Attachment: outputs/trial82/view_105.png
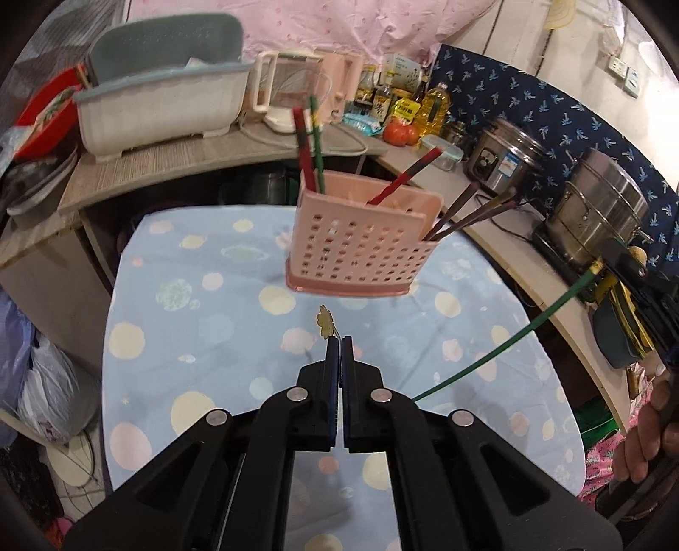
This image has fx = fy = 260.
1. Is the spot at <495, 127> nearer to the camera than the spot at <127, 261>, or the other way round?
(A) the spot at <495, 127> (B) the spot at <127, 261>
B
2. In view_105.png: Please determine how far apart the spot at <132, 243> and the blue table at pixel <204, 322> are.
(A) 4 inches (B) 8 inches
B
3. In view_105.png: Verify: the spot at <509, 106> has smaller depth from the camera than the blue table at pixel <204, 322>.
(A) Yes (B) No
B
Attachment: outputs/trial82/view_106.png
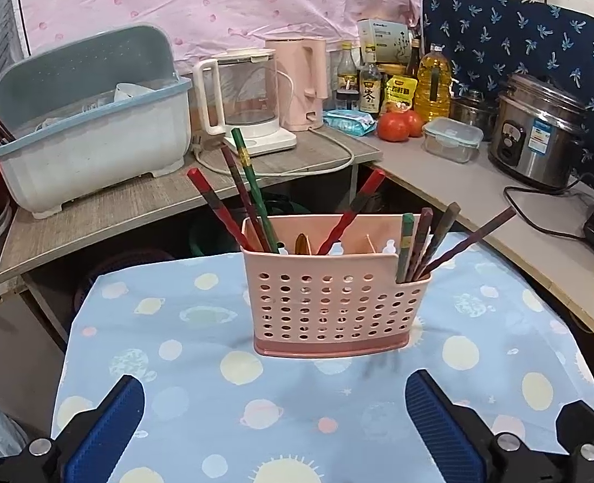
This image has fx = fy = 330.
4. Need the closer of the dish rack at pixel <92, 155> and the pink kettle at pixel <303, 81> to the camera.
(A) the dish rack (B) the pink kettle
A
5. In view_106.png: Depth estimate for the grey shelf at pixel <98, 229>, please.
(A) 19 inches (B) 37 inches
A
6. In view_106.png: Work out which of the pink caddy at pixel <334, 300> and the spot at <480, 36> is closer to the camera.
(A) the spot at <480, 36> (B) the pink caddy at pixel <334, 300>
B
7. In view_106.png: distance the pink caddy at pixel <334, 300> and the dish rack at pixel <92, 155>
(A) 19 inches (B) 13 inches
A
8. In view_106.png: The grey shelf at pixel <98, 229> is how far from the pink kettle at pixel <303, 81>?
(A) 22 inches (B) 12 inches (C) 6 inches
A
